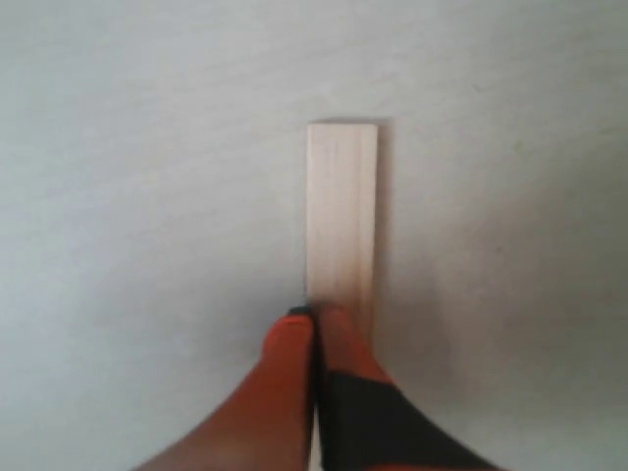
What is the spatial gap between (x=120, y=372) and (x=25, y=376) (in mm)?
23

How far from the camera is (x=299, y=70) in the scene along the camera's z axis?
120mm

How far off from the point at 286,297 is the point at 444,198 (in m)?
0.050

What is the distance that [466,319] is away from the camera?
5.25 inches

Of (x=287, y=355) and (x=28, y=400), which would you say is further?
(x=28, y=400)

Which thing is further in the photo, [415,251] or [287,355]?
[415,251]

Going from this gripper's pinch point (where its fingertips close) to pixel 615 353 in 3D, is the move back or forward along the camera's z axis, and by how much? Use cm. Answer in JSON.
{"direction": "forward", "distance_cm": 2.0}

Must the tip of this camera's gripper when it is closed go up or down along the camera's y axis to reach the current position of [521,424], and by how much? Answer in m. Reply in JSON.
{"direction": "down", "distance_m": 0.028}

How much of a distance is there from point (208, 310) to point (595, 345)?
10.9 centimetres

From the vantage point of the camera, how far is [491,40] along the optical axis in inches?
4.90

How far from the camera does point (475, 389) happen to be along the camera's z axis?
136mm

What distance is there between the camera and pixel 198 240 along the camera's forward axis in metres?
0.123

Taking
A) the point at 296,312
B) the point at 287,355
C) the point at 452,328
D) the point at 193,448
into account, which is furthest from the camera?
the point at 452,328

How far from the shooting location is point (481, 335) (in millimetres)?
134

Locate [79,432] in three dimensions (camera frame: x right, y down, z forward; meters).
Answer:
(-0.060, 0.057, 0.126)

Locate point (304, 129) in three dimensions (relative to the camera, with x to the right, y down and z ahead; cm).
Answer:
(-0.2, -2.1, 12.2)

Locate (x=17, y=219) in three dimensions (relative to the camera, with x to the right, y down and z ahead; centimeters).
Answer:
(-7.1, 0.1, 11.8)

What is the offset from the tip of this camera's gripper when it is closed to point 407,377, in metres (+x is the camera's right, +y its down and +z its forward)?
(0.024, 0.013, 0.013)

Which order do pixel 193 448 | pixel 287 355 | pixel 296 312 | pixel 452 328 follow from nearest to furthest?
pixel 193 448 < pixel 287 355 < pixel 296 312 < pixel 452 328

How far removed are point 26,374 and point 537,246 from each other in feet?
0.451

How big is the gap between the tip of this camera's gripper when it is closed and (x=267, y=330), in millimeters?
16

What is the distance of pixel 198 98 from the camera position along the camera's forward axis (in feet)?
0.389

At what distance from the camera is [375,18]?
0.121 metres

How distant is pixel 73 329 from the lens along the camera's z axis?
0.123 meters

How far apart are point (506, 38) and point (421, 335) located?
0.081 meters
